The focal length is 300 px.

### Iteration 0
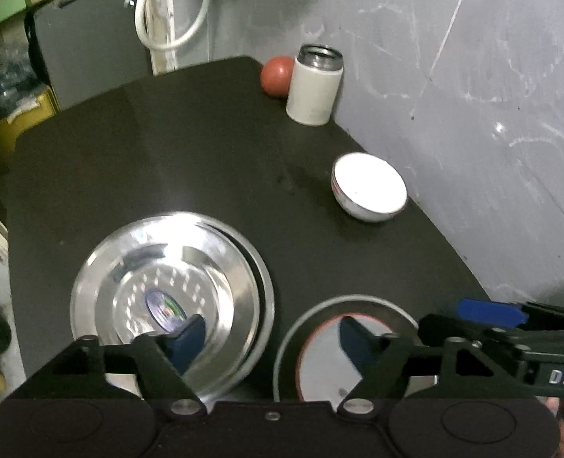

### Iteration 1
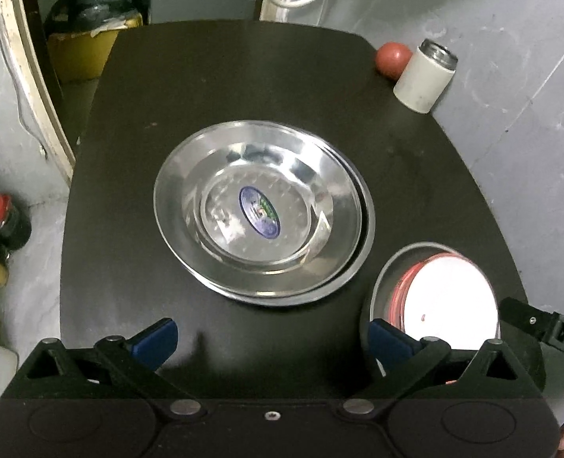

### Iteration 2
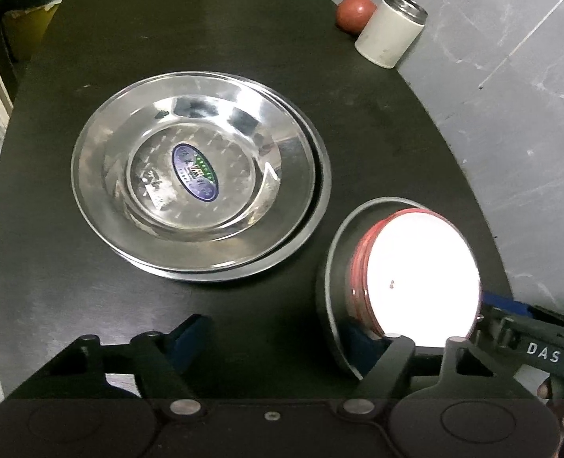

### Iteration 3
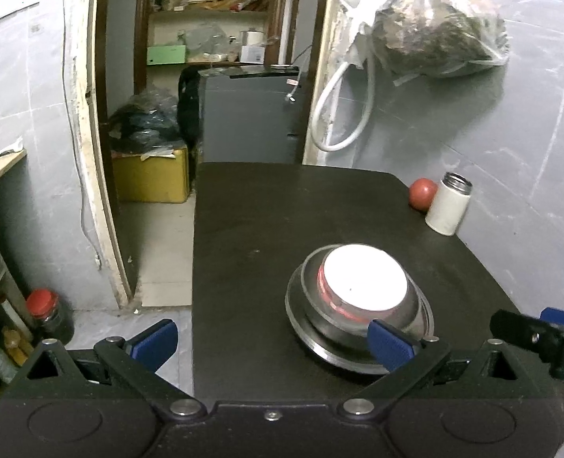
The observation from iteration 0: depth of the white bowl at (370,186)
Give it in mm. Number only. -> 307
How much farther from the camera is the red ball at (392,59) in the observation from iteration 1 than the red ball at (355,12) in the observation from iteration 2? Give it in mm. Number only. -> 51
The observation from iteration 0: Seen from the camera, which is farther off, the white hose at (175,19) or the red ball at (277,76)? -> white hose
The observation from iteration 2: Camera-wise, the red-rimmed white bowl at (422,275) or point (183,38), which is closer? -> red-rimmed white bowl at (422,275)
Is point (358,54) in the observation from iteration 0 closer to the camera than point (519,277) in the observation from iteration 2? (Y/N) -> N
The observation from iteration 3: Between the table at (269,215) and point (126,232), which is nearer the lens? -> table at (269,215)
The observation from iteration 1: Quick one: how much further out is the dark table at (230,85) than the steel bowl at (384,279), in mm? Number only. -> 146
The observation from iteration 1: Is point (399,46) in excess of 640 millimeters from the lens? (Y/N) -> N
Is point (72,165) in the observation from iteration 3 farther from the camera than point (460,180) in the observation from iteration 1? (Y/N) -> Y
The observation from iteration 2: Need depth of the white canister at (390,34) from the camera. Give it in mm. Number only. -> 304
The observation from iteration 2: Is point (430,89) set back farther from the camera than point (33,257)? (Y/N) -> Y
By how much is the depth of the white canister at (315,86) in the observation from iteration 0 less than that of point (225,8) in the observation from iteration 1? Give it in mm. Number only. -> 534
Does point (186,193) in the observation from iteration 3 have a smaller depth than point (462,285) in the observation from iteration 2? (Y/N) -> N
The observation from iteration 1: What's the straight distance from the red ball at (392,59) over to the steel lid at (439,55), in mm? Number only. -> 87
